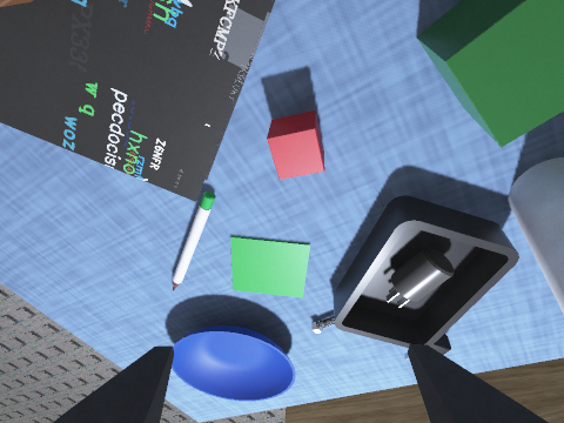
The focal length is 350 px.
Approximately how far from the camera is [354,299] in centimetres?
30.2

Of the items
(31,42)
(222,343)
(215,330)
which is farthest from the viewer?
(222,343)

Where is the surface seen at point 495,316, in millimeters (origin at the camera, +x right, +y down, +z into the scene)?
(209, 104, 347)

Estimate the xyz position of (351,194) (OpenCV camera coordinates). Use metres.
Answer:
(0.055, -0.013, 0.276)

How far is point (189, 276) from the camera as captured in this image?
350mm

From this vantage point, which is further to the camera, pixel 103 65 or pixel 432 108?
pixel 432 108

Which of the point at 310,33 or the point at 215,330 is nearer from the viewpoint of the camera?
the point at 310,33

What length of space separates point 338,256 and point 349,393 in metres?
0.246

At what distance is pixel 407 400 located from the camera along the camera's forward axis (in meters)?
0.692

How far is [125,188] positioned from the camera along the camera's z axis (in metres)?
0.291

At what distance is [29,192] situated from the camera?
302mm

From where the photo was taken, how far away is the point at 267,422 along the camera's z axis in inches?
92.01

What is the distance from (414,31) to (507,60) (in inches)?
2.55

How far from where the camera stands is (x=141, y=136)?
22.5cm

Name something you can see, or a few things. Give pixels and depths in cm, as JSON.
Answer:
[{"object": "tray", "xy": [440, 302], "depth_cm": 32.7}, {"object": "pen", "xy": [193, 237], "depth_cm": 30.5}, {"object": "charger", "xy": [420, 275], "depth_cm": 28.4}, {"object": "block", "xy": [296, 145], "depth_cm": 22.1}, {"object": "tile", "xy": [269, 266], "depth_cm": 32.9}, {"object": "bolt", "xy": [321, 323], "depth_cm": 36.4}]

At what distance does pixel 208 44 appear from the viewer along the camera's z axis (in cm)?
18.9

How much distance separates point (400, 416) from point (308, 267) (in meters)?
0.530

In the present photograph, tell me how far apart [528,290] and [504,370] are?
430mm
